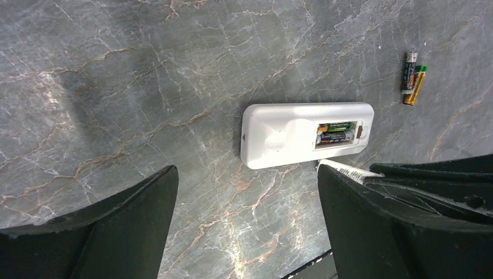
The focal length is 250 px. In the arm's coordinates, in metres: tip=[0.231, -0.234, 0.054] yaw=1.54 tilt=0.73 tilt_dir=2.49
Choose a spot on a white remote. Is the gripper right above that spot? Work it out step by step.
White remote: pixel (279, 140)
Spot straight below the gripper: (218, 148)
Gap right in the image ≈ 0.041 m
Gap up in the image ≈ 0.005 m
Image right, in the arm's axes = (cos(yaw), sin(yaw)) = (cos(1.54), sin(1.54)) = (0.031, 1.000)
Image up, in the arm's axes = (-sin(yaw), cos(yaw)) = (-1.000, 0.031)
Move = gap right × image right + gap up × image up = 0.041 × (0.031, 1.000) + 0.005 × (-1.000, 0.031) = (-0.004, 0.041) m
Target = tip + move = (0.231, -0.234) + (-0.004, 0.041) = (0.227, -0.193) m
Distance to move = √((-0.004)² + 0.041²) = 0.041 m
Lined up (within 0.02 m)? 0.041 ≥ 0.02, so no
